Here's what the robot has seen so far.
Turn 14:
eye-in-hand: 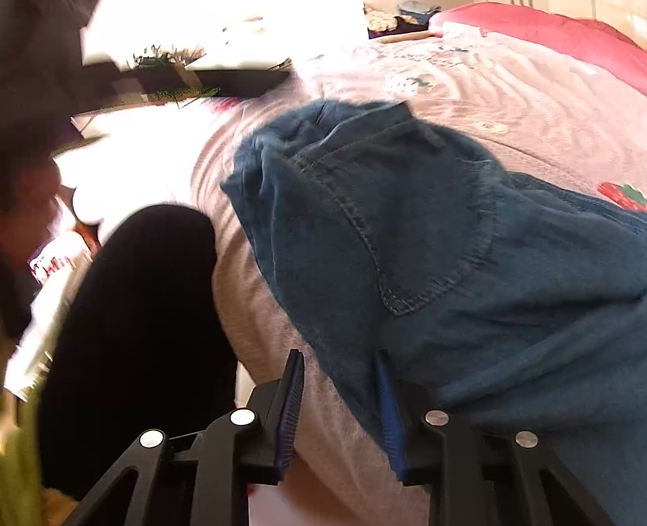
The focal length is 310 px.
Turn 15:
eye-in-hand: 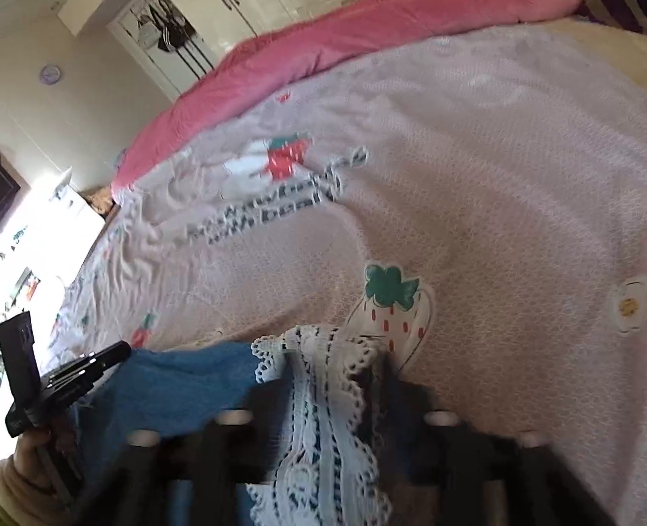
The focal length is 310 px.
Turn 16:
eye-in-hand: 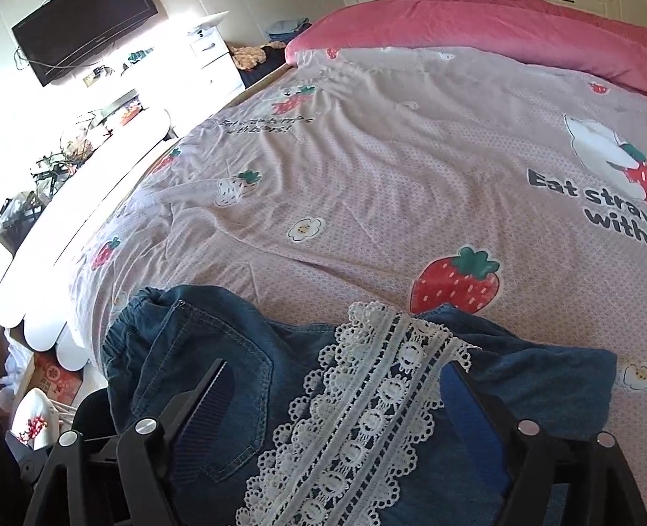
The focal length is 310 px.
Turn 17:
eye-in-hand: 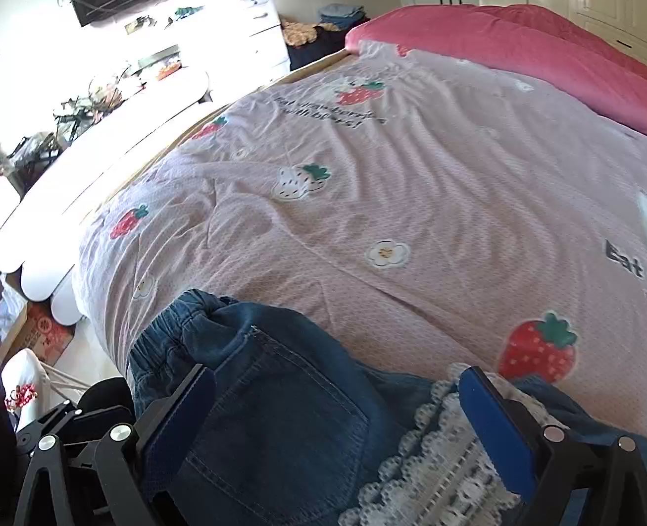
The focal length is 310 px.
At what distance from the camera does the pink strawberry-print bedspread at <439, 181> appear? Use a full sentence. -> The estimated depth of the pink strawberry-print bedspread at <439, 181> from the camera is 30.0 cm.
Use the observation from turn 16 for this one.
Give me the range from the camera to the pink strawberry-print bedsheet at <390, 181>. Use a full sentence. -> In camera coordinates, the pink strawberry-print bedsheet at <390, 181> has a depth of 29.2 cm.
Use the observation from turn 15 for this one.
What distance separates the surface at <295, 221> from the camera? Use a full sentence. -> The surface at <295, 221> has a depth from the camera of 26.6 cm.
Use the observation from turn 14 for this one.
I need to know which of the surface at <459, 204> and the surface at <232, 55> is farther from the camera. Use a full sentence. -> Comparing the surface at <459, 204> with the surface at <232, 55>, the object at greater depth is the surface at <232, 55>.
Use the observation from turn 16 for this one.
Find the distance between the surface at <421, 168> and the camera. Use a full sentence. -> From the lens, the surface at <421, 168> is about 28.7 cm away.
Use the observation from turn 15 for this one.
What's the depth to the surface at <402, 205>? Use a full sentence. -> From the lens, the surface at <402, 205> is about 20.3 cm away.
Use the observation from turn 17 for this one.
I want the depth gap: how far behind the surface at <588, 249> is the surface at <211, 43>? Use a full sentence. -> From the camera, the surface at <211, 43> is more distant than the surface at <588, 249> by 90.5 cm.
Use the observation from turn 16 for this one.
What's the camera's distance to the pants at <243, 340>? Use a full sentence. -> By my estimate, the pants at <243, 340> are 19.9 cm from the camera.
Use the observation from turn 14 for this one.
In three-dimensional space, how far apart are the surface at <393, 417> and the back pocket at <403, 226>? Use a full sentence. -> The 3D distance between the surface at <393, 417> and the back pocket at <403, 226> comes to 9.3 cm.
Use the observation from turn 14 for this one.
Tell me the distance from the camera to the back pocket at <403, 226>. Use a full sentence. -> The z-distance from the camera to the back pocket at <403, 226> is 14.3 cm.
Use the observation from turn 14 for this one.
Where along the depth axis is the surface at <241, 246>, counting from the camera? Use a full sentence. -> Seen from the camera, the surface at <241, 246> lies at a depth of 22.3 cm.
